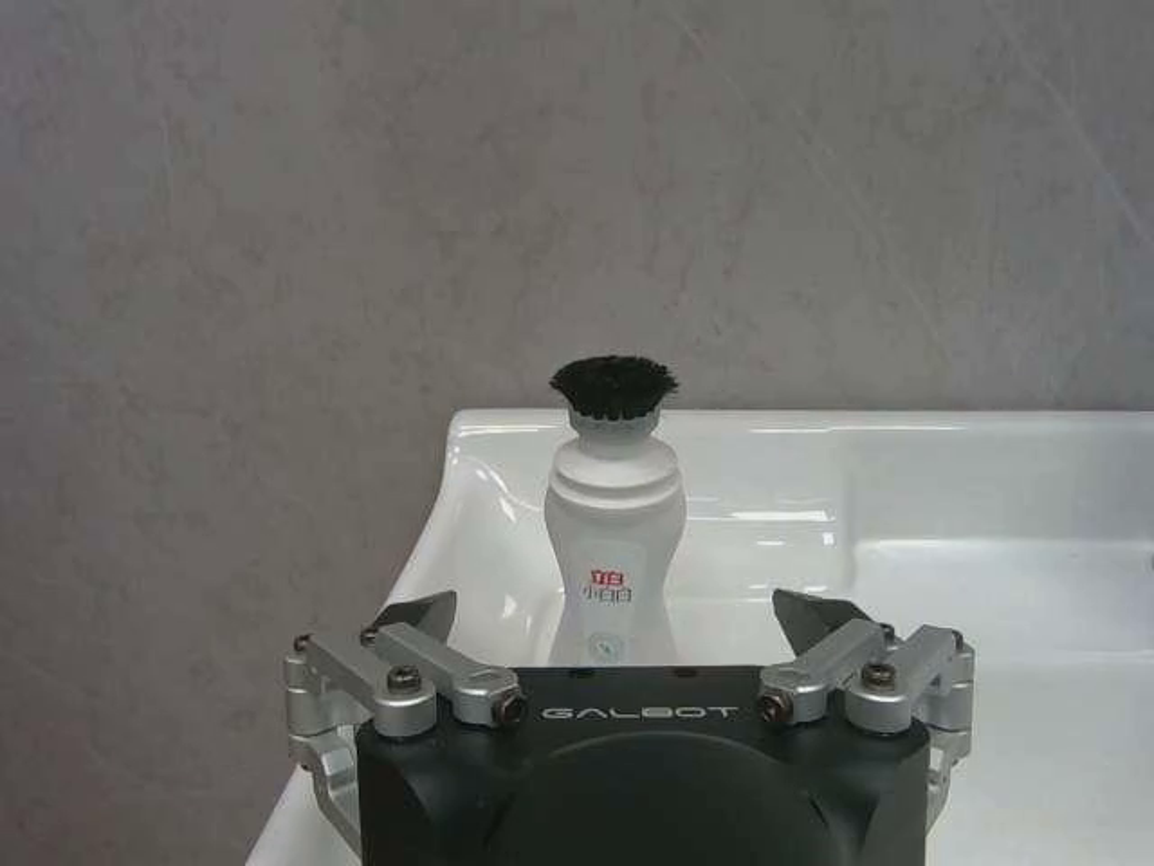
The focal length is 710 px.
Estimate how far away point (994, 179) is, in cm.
35.2
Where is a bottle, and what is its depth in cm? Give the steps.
Position in the image: (615, 500)
Edge pixels: (545, 510), (684, 510)
Apparent span = 684 - 545 = 139 px
Physical span ≈ 4.1 cm
Depth = focal length × physical span / apparent span = 710 × 4.1 / 139 = 20.9 cm
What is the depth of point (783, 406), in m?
0.400
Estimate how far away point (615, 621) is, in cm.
21.2
